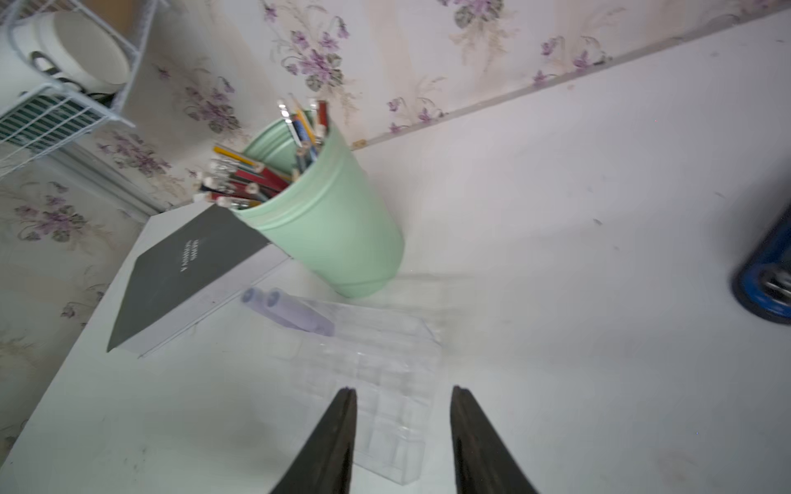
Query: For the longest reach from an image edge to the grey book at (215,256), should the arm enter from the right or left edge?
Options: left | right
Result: right
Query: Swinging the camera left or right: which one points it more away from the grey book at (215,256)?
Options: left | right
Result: right
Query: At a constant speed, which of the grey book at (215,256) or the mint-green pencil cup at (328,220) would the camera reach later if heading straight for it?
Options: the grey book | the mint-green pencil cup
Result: the grey book
